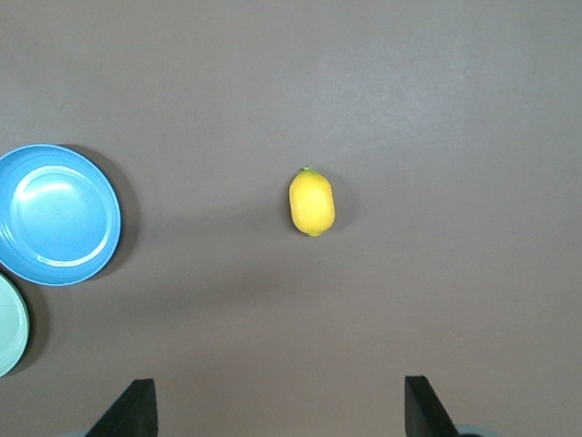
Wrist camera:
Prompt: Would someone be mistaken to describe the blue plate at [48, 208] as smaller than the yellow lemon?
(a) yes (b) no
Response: a

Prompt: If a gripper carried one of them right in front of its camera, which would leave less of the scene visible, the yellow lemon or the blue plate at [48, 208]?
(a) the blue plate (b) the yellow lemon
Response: a

